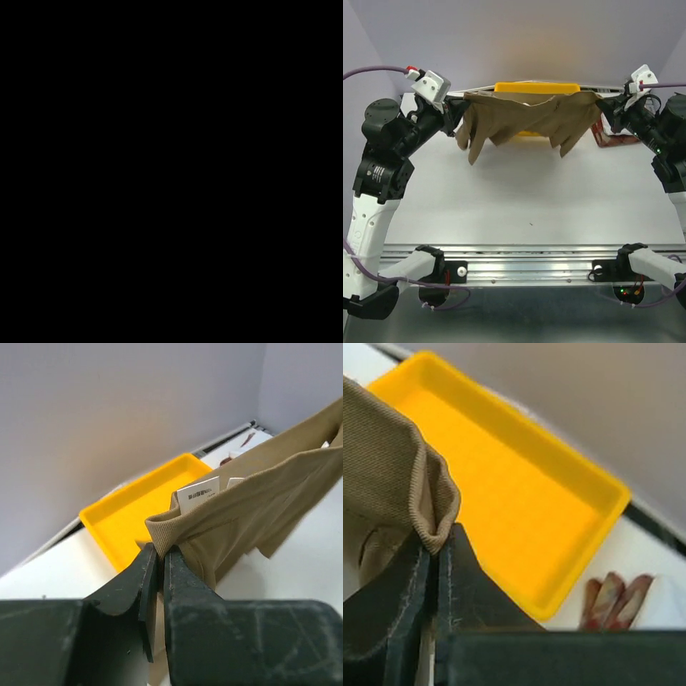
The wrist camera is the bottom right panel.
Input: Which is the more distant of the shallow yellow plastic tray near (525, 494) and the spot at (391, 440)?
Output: shallow yellow plastic tray near (525, 494)
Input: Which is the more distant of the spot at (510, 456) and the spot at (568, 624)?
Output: spot at (510, 456)
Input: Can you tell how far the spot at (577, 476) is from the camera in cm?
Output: 76.0
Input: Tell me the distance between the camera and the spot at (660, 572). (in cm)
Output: 74.4
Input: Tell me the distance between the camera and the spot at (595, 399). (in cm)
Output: 72.7
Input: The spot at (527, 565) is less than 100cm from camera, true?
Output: yes
